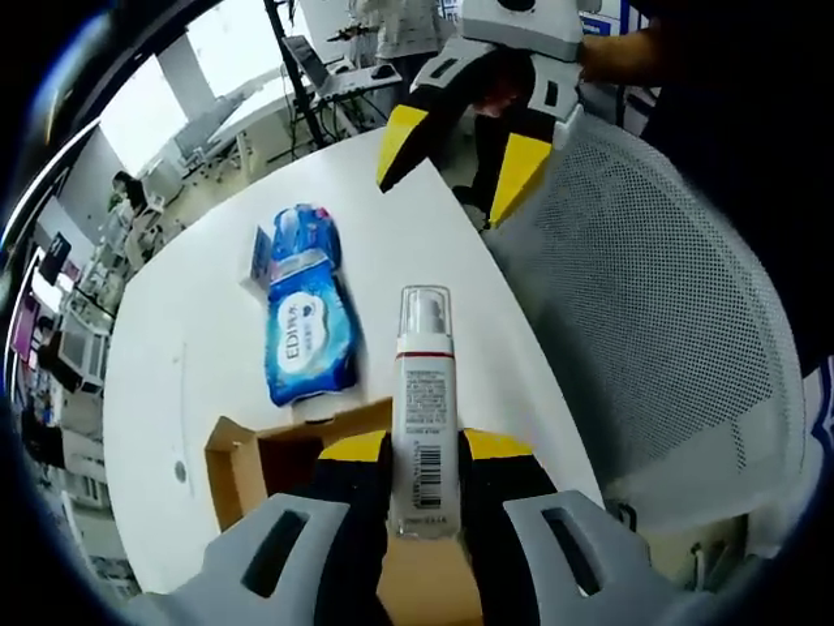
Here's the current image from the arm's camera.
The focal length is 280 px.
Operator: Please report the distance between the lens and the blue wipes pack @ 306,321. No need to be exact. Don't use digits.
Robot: Three hundred twelve millimetres.
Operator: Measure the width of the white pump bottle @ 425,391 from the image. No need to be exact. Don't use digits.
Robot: Twenty-six millimetres.
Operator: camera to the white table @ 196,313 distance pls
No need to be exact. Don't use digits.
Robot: Four hundred four millimetres.
